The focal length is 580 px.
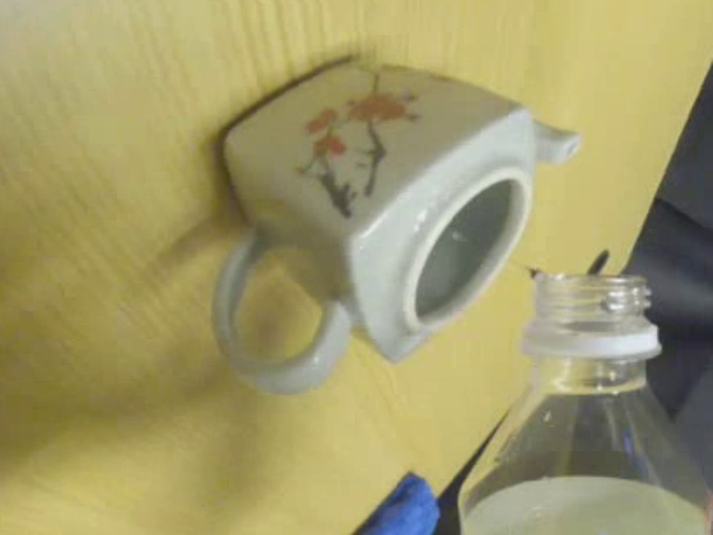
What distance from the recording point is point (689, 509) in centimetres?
8.9

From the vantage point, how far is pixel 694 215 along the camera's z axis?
0.868 meters

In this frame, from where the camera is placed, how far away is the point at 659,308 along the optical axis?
0.771m

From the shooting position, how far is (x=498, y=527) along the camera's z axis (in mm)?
101

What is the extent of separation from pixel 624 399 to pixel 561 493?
0.090ft

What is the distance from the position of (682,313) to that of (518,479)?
2.663 feet

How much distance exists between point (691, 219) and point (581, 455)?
37.33 inches

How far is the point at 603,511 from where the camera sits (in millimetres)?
92

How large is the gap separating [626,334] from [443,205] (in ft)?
0.162

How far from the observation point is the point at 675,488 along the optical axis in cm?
9.2

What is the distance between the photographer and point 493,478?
110 mm

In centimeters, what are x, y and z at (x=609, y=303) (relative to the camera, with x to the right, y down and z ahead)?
(5.3, 0.8, 10.9)

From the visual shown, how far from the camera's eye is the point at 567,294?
0.113 meters

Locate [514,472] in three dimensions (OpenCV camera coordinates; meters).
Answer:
(0.031, 0.049, 0.107)

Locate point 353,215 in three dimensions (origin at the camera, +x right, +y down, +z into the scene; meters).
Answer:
(-0.001, -0.010, 0.103)

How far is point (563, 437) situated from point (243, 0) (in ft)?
0.435

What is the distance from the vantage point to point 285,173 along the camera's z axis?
11.5cm
